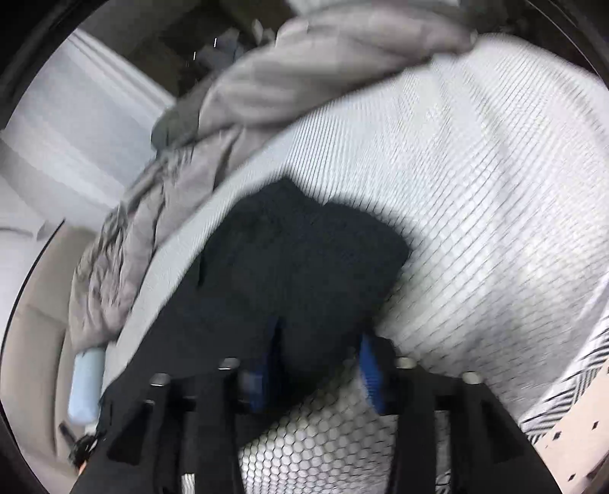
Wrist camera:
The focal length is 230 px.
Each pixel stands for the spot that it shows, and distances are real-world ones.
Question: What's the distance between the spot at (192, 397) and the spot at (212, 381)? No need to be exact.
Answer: 10 millimeters.

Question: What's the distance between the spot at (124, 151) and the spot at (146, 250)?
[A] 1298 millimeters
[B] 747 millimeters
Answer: A

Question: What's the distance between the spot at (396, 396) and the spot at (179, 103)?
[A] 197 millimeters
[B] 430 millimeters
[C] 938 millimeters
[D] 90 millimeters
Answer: C

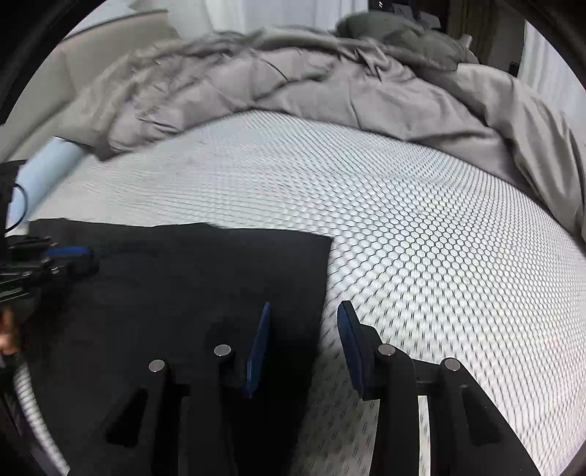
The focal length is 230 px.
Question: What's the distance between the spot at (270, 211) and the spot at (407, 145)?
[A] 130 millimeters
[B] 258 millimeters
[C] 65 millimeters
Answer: B

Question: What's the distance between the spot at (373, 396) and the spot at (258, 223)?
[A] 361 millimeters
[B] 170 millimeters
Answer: B

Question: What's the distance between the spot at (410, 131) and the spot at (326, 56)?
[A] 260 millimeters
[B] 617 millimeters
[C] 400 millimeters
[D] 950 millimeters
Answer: A

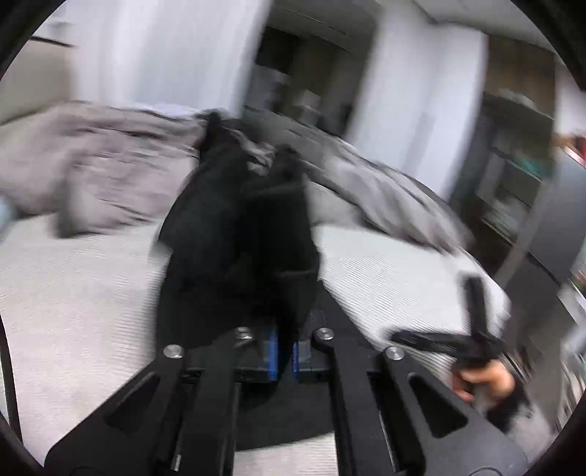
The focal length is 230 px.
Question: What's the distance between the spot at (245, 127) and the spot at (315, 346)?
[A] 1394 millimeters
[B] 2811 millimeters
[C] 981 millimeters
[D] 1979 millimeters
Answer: C

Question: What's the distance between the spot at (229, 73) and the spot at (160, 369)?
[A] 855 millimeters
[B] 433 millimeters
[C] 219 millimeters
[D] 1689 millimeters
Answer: D

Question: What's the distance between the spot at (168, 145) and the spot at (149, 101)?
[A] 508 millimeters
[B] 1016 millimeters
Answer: B

